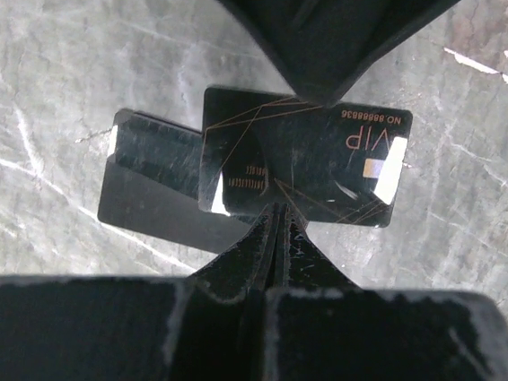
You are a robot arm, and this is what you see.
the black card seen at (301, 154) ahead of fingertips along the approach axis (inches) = 1.1
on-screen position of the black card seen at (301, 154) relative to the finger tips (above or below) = above
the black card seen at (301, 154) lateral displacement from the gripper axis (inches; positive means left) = -0.3
